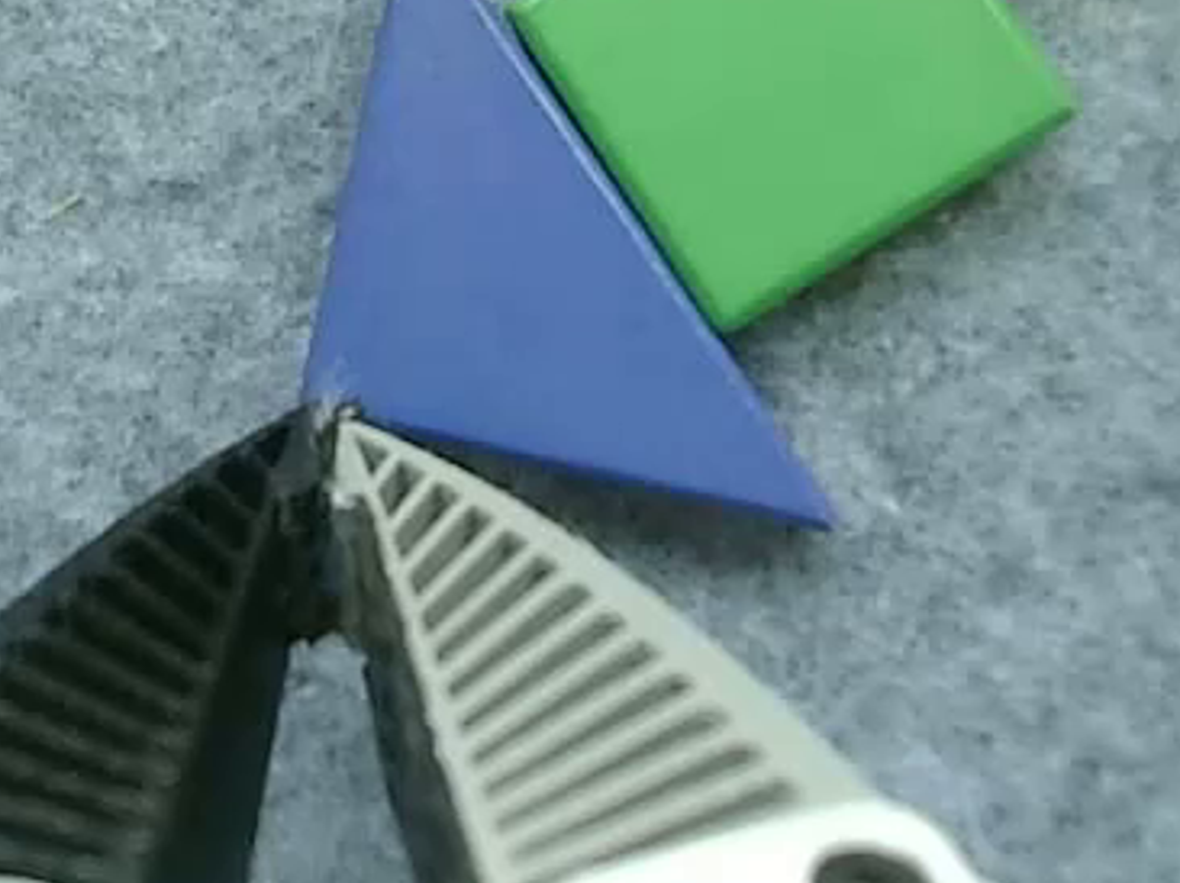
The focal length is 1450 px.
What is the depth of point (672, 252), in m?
0.124
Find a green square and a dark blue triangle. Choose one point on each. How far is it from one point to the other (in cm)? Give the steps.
Green square: at (794, 56), depth ≈ 12.3 cm
Dark blue triangle: at (491, 281), depth ≈ 12.6 cm
Difference in the image plane ≈ 3.2 cm
Depth difference = 12.6 − 12.3 = 0.3 cm
Total distance = √(difference in the image plane² + depth difference²) = √(3.2² + 0.3²) = 3.2 cm
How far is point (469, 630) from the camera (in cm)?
10.0
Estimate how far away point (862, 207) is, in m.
0.122
